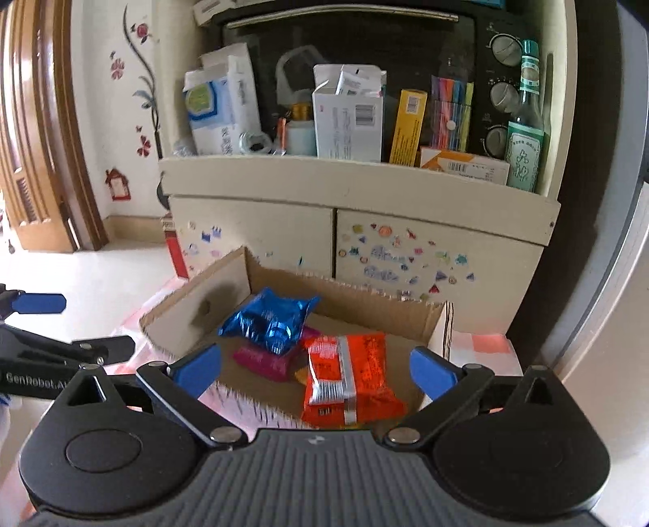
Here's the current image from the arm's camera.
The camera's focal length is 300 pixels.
distance camera the spot at pixel x=473, y=344
Reply in plain English.
Roughly 36.8 centimetres from the viewpoint.
Which of these is closer to the viewer: the spot at pixel x=67, y=257 or the spot at pixel x=220, y=167? Reply in plain English.
The spot at pixel x=220, y=167 is the nearer one.
What's the distance from my viewpoint to the spot at pixel x=467, y=262? Reply in plain English.
It's 33.4 centimetres away.
Is the spot at pixel x=302, y=101 nearer the camera than the spot at pixel x=179, y=395, or is it the reverse? Reply in plain English.
The spot at pixel x=179, y=395 is nearer the lens.
What's the depth to the spot at pixel x=272, y=280? Reply in plain English.
I'd estimate 42.2 centimetres.
